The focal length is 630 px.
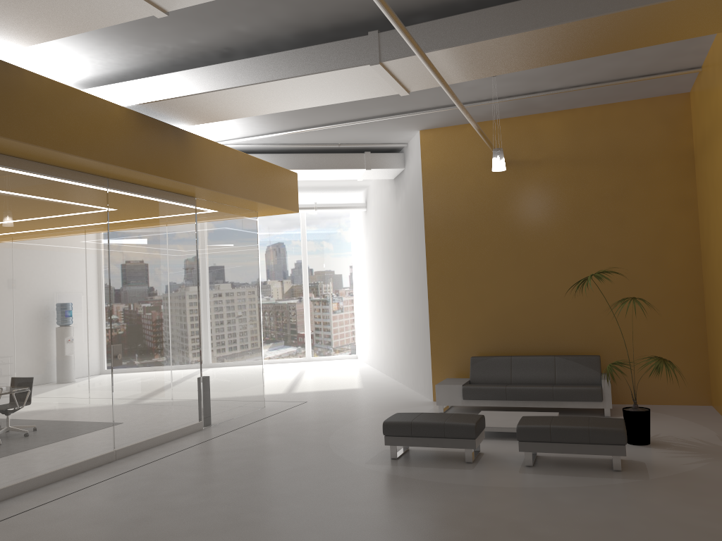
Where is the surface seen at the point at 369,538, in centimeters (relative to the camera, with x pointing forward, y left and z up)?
(451, -6, -193)

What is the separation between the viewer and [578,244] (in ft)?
31.2

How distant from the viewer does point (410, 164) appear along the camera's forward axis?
11189 mm

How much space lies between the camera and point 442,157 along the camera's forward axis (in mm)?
10302

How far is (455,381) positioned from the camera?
31.1 feet

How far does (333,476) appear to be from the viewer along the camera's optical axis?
20.1 ft

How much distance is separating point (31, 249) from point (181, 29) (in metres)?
2.68

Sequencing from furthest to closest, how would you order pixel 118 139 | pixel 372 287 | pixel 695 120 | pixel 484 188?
pixel 372 287, pixel 484 188, pixel 695 120, pixel 118 139

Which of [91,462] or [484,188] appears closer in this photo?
[91,462]

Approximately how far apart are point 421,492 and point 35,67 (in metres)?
6.16

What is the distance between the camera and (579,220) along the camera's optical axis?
375 inches

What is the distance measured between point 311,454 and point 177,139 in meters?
4.18

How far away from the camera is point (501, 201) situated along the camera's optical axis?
9943 millimetres

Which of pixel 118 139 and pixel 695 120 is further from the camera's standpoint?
pixel 695 120

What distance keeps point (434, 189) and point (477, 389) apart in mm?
3384

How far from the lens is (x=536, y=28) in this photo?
18.2 ft

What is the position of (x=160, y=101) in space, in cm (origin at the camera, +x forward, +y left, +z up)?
(702, 225, 190)

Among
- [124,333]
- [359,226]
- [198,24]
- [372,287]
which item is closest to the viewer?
[198,24]

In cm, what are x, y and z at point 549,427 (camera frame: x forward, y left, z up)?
(607, -183, -153)

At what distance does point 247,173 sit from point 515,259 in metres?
4.35

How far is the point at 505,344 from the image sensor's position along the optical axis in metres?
9.86

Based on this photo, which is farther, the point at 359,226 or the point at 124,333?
the point at 359,226

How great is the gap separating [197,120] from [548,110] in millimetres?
5309
